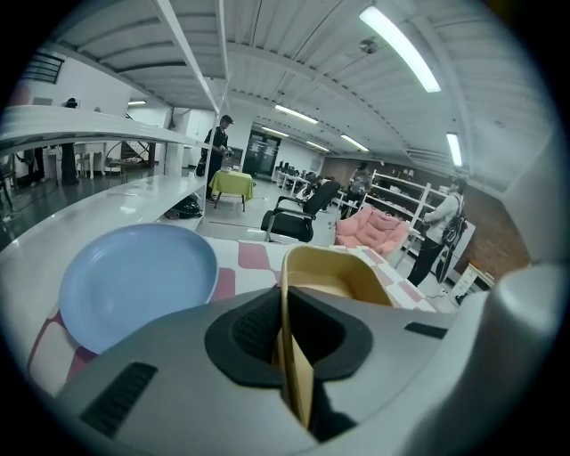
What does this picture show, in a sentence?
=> It shows a wide-angle view from a gripper grasping a yellow container beside a blue plate, in a big indoor workspace with chairs, shelves and people.
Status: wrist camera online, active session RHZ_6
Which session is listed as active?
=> The active session is RHZ_6.
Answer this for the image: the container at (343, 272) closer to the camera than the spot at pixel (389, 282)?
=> yes
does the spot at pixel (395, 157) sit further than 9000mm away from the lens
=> no
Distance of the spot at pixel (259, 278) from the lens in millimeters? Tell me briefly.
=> The depth is 233mm.
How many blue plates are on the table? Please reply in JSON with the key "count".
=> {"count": 1}
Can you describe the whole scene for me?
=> A gripper is holding the edge of a yellow container over a table with a pink and white checked cloth, next to a blue plate. Beyond the table is a large white room with a black office chair, a pink armchair, shelving and a few people standing around. Long bright lights hang from the ceiling.
